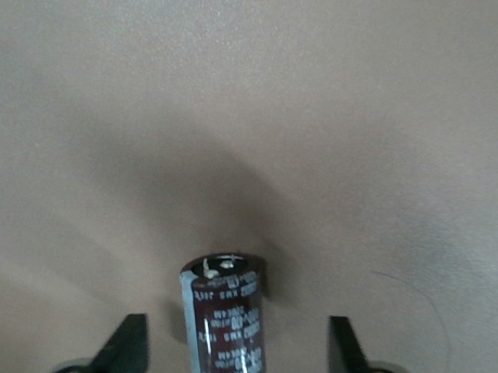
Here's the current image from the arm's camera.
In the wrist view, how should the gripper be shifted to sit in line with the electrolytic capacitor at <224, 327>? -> Correction is 0.4 cm left and 1.4 cm up.
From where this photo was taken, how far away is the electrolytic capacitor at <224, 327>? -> About 15.1 cm.
